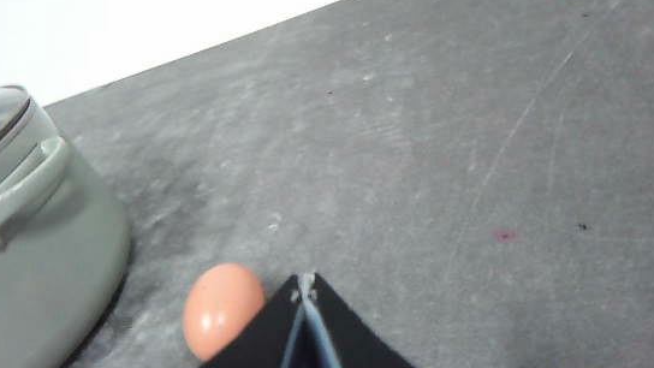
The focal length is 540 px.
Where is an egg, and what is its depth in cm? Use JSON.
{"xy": [225, 298], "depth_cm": 28.6}
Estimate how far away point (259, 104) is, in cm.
56.9
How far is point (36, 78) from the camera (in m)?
0.905
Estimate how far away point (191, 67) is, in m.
0.772
